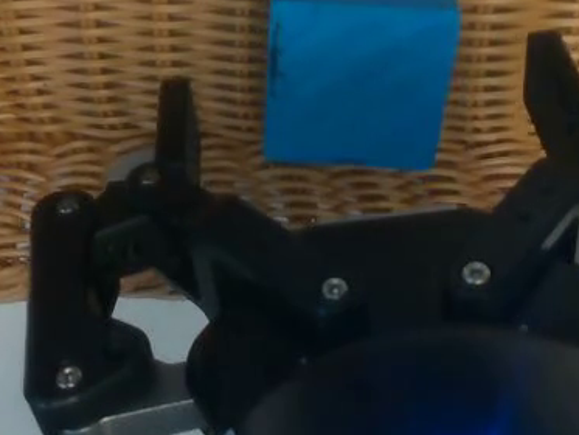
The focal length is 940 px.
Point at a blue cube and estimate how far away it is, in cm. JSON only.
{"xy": [364, 13], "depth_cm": 24.4}
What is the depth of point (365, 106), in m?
0.259
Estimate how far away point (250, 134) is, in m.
0.325
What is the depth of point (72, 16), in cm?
30.2
